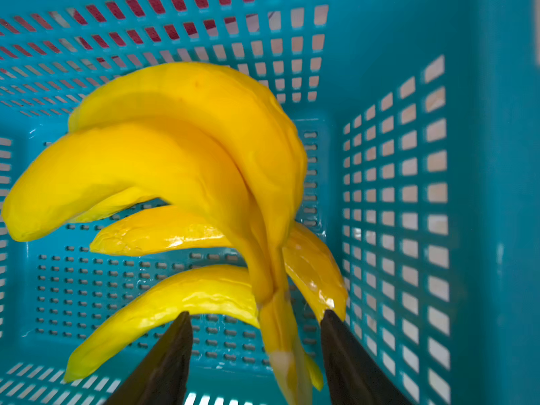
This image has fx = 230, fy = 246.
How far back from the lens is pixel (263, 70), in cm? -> about 13.9cm
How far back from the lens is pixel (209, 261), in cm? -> about 18.2cm
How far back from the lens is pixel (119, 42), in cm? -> about 12.0cm
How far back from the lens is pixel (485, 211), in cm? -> about 7.4cm
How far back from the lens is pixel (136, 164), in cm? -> about 10.0cm
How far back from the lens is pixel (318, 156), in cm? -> about 17.9cm
